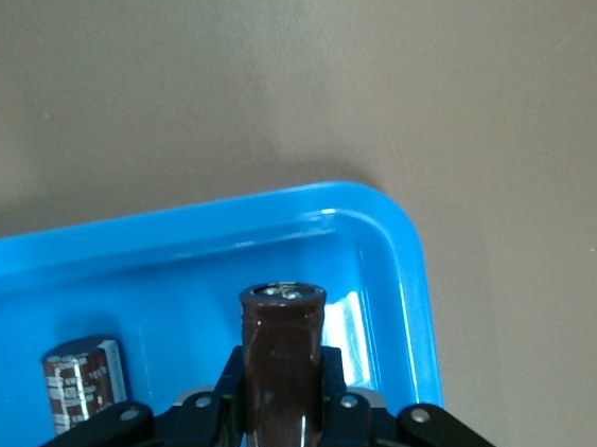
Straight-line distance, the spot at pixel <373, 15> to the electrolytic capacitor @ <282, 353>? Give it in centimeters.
About 15.6 centimetres.
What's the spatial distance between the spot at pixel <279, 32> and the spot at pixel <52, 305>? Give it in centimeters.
About 16.5 centimetres.
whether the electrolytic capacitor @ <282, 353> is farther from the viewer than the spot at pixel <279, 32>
No.
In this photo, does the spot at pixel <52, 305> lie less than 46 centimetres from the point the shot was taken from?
Yes.
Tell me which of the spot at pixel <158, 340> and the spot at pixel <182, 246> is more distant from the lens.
The spot at pixel <158, 340>.
